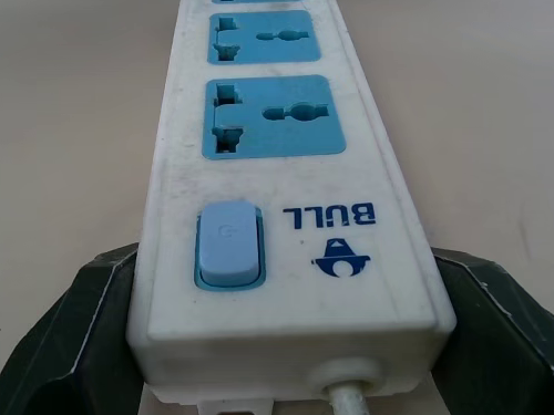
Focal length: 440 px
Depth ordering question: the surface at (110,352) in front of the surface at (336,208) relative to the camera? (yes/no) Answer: yes
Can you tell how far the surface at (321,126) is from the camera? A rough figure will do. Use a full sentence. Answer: The range from the camera to the surface at (321,126) is 10cm.
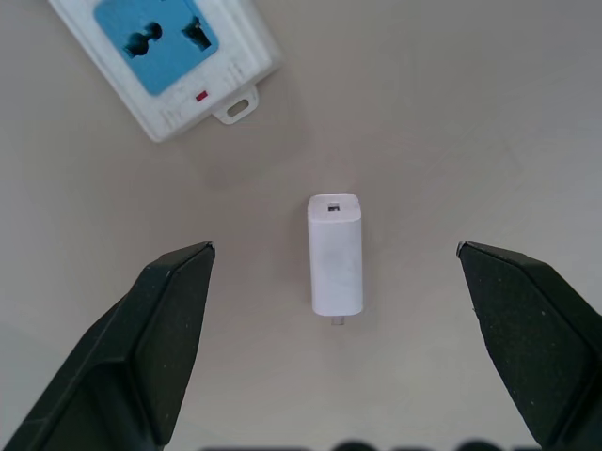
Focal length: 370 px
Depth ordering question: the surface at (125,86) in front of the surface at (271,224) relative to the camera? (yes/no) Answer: yes
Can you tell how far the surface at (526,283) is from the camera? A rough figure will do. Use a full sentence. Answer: The range from the camera to the surface at (526,283) is 7cm.
